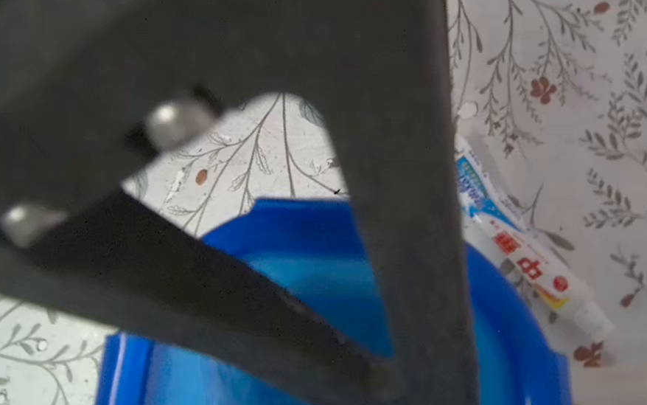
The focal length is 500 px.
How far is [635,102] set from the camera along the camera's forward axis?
0.847 feet

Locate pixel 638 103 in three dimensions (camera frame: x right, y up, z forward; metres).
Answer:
(0.168, 0.050, 0.258)

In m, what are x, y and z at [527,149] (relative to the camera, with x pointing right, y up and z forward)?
(0.106, 0.027, 0.254)

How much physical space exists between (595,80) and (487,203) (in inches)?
3.90

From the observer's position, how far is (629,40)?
0.884 ft

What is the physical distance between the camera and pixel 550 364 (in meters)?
0.094

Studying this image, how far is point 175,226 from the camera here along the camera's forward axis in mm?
65

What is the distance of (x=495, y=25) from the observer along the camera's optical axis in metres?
0.277

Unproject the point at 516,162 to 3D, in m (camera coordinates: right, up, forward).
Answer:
(0.100, 0.020, 0.253)

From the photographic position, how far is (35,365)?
239mm

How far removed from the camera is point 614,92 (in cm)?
26.0

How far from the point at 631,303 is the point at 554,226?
0.045 metres

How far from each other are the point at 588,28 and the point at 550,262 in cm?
13.7

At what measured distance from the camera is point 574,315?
0.227m

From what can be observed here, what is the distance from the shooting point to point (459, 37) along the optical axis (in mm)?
277
